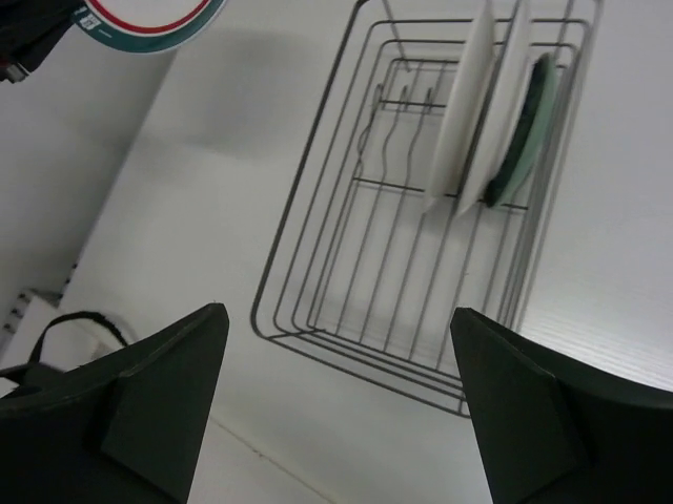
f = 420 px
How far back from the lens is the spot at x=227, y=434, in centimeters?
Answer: around 52.9 centimeters
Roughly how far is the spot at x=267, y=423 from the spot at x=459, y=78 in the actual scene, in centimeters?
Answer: around 43.7 centimeters
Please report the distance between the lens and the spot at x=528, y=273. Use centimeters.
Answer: around 43.5 centimeters
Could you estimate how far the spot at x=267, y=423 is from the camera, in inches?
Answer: around 20.1 inches
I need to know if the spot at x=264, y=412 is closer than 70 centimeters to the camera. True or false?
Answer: true
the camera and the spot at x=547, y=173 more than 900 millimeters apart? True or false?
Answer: false
